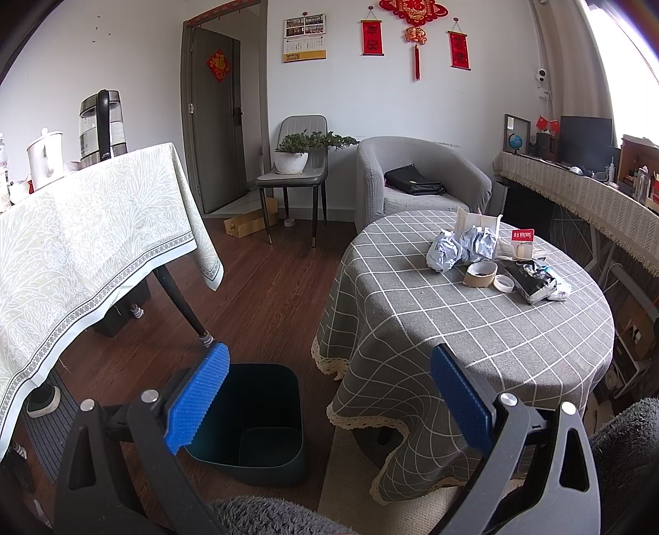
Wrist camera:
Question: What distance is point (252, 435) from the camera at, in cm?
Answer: 57.4 cm.

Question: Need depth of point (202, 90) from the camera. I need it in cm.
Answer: 173.4 cm.

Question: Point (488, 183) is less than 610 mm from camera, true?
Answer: No.

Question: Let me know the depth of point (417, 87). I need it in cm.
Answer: 130.3 cm.

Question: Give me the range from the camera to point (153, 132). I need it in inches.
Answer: 56.6 in.

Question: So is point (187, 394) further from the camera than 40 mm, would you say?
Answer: Yes.

